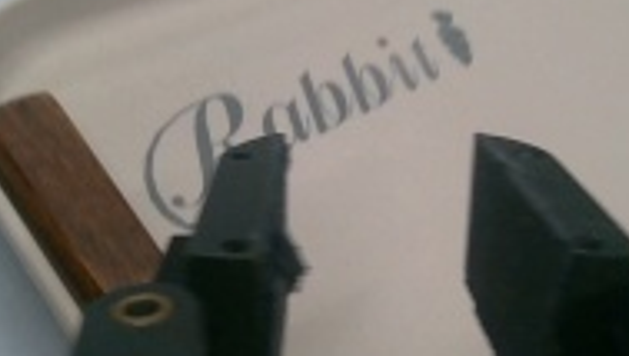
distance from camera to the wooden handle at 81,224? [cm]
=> That's 12.4 cm.
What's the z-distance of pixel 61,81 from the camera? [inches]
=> It's roughly 6.1 in from the lens.
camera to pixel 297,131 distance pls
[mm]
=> Pixel 297,131 sits about 163 mm away.
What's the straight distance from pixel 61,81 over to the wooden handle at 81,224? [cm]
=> Straight line: 4.5 cm.
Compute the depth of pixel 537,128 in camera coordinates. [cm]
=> It's roughly 18.4 cm from the lens.
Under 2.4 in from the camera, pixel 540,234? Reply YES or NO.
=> NO
